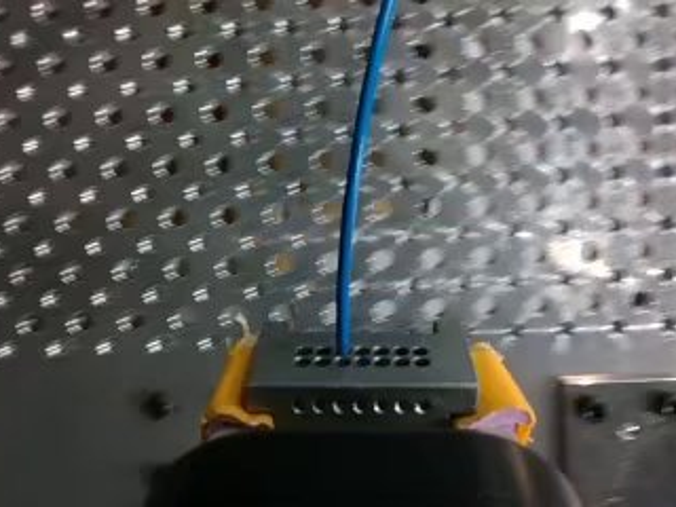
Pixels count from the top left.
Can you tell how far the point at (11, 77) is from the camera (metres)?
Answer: 0.248 metres.
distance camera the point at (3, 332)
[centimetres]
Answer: 25.5 centimetres.
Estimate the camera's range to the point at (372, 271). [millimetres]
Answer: 248 millimetres.
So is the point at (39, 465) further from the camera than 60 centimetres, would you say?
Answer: No.
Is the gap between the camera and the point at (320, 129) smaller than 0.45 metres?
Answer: Yes.
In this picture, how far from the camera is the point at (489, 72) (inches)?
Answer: 9.5 inches.
